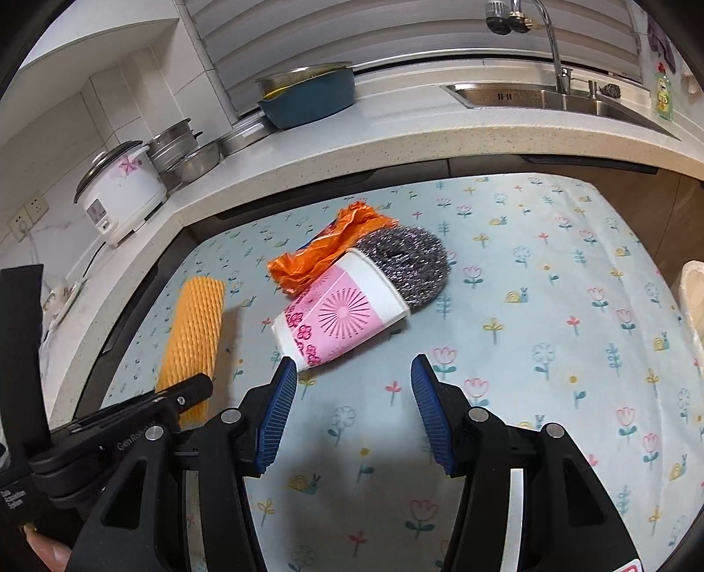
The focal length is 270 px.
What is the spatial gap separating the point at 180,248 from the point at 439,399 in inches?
21.76

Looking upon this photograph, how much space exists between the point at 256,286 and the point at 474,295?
223 mm

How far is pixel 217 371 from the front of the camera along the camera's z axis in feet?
0.73

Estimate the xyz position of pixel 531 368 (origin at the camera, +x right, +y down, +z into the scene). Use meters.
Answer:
(0.110, 0.045, 0.139)

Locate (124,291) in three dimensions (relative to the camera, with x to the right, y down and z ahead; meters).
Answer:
(-0.382, -0.007, 0.336)

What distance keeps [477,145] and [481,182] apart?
0.164ft

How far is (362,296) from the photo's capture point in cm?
17.6

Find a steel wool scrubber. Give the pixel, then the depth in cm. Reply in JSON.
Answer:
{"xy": [408, 263], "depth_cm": 18.3}

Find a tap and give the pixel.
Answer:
[564,81]

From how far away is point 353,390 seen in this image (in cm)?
17.2

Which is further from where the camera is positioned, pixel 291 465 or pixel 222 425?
pixel 291 465

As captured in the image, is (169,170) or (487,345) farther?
(169,170)

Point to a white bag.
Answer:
(692,299)

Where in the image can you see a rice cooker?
(118,193)

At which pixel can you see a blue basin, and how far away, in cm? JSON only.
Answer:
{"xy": [307, 99], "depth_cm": 52.0}

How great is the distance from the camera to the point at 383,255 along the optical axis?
18.8cm

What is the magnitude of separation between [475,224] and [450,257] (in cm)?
5.5

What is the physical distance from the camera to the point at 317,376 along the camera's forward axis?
0.618 ft

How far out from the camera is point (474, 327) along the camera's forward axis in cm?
17.3

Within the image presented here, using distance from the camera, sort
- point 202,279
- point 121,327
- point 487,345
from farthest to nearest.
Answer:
point 121,327
point 202,279
point 487,345

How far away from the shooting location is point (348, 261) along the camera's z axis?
196mm

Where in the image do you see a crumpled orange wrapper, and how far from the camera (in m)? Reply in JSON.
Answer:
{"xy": [325, 255], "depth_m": 0.222}

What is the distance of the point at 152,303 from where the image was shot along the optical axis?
15.17 inches
